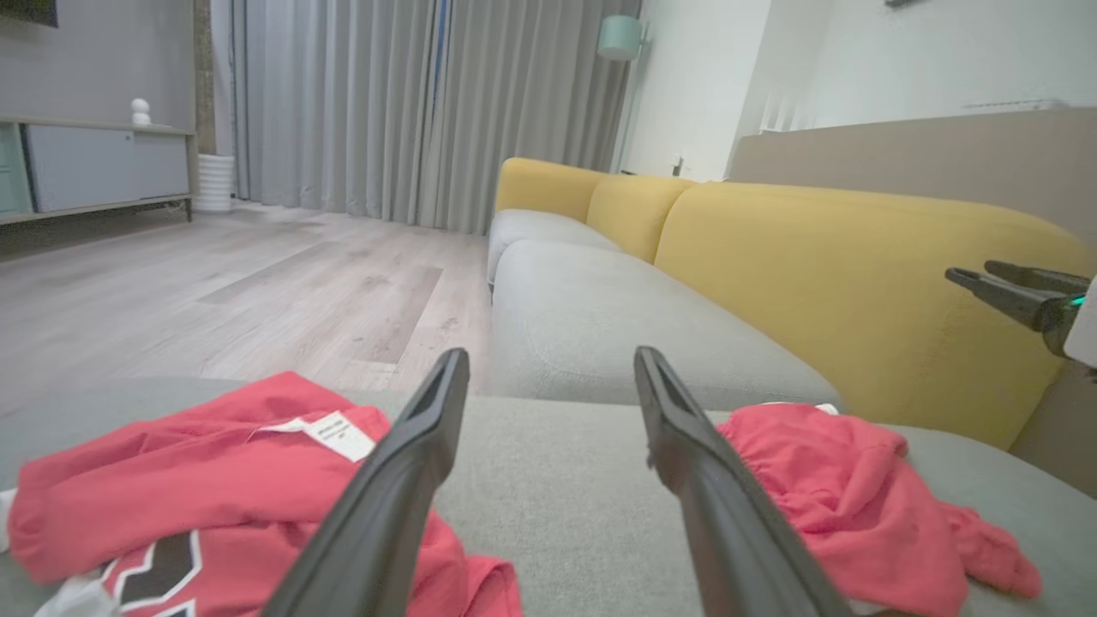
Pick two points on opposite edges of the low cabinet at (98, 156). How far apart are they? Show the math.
True size ≈ 35.2 cm
Endpoints: (98, 122), (98, 210)
Apparent size = 210 - 122 = 88 px
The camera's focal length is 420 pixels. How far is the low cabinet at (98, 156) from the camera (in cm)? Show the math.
Depth = focal length × true size / apparent size = 420 × 35.2 / 88 = 168.0 cm
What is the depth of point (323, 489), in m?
0.156
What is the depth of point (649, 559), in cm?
24.6
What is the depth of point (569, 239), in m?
1.695
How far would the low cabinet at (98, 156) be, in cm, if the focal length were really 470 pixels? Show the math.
Depth = focal length × true size / apparent size = 470 × 35.2 / 88 = 188.0 cm
